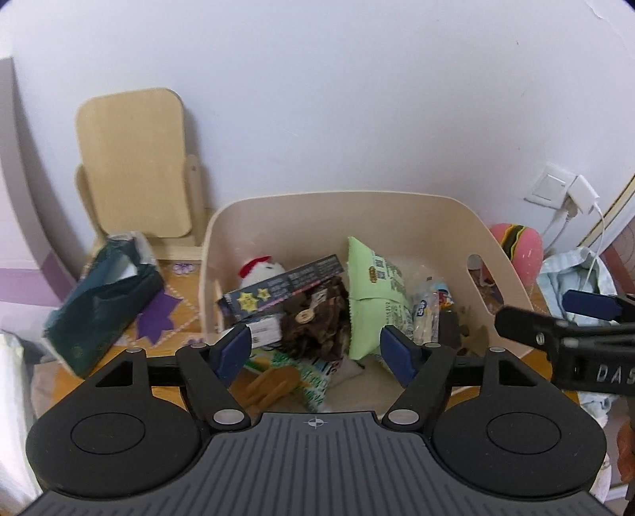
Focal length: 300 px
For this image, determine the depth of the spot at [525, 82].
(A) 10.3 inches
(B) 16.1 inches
A
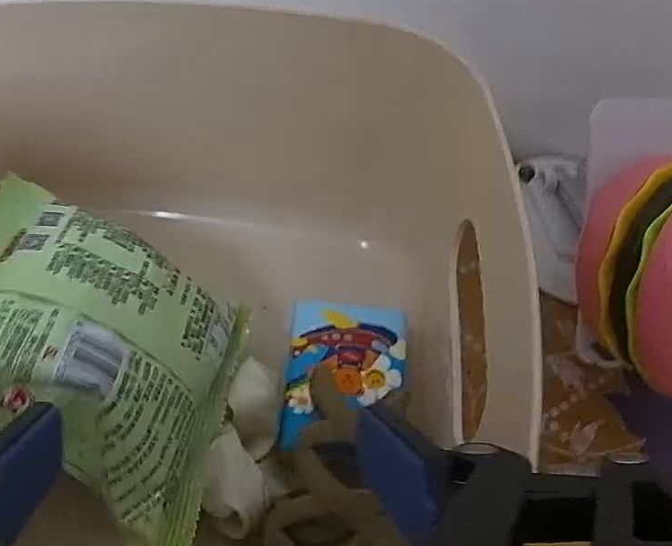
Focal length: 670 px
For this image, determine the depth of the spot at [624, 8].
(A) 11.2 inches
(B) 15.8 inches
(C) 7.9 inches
A
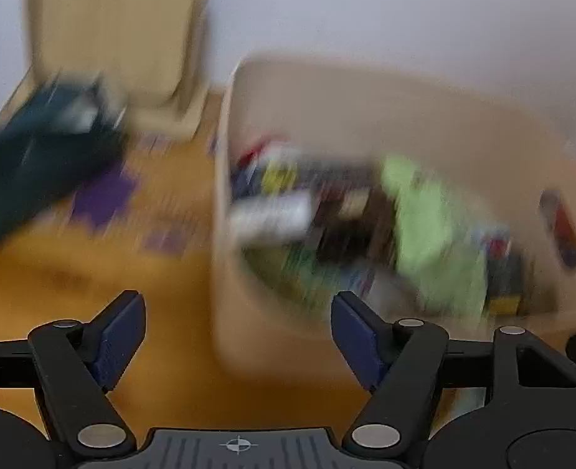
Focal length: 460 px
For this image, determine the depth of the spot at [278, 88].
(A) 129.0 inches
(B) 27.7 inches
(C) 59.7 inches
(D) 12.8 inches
D
